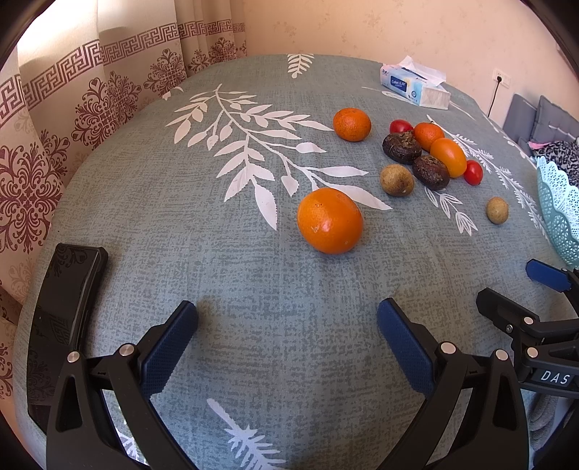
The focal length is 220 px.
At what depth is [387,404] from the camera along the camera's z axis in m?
0.078

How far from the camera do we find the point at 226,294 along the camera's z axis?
116 mm

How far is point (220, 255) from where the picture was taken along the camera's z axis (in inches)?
5.14

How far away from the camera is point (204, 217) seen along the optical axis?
15.0 centimetres

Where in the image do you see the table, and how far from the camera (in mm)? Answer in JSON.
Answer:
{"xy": [181, 253], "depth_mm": 130}

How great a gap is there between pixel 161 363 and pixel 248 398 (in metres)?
0.044

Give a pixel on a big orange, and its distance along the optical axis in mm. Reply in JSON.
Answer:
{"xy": [329, 220], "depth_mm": 113}

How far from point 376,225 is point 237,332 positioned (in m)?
0.112

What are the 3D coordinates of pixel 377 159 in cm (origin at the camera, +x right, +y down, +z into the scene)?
(8.6, -7.5, 19.0)

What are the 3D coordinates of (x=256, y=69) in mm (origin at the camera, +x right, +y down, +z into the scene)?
(-66, -366, 378)

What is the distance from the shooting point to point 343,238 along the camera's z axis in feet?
0.375

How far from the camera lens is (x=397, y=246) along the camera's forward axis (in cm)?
13.4

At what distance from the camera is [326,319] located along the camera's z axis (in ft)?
0.353

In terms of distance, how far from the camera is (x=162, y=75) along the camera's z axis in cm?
36.0

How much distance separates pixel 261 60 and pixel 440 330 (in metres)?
0.587

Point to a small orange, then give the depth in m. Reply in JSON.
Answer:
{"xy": [351, 124], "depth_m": 0.190}

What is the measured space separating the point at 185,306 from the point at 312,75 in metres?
0.446

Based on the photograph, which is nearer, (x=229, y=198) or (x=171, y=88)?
(x=229, y=198)

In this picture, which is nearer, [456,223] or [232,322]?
[232,322]

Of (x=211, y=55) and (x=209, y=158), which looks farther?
(x=211, y=55)
